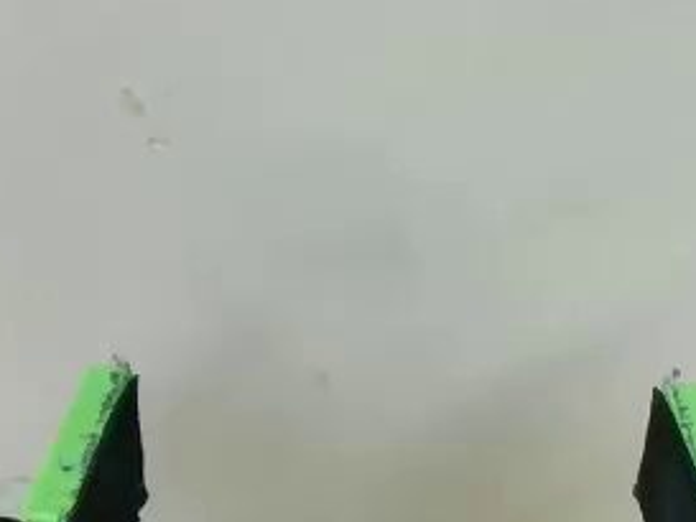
Distance of the surface at column 164, row 197 from the lens?

Roughly 250 millimeters.

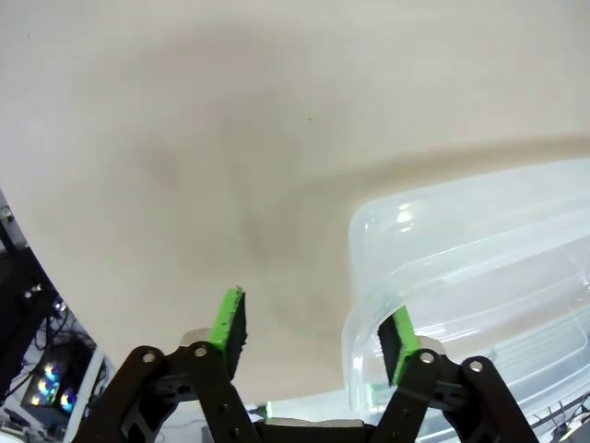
Distance of the surface at column 97, row 59 from the lens?

Roughly 150 millimeters.

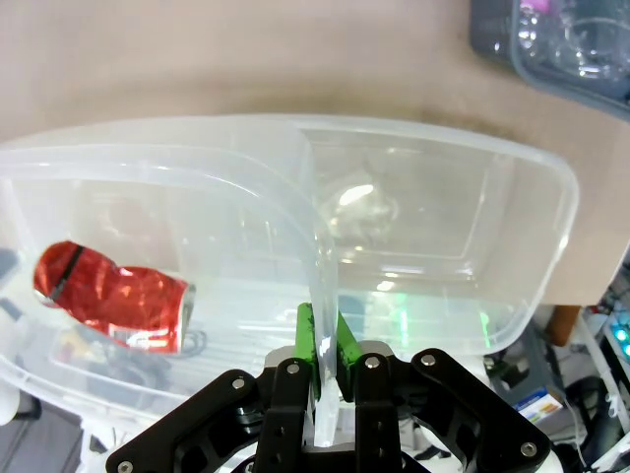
Distance of the surface at column 583, row 236 from the lens?

Roughly 343 millimeters.

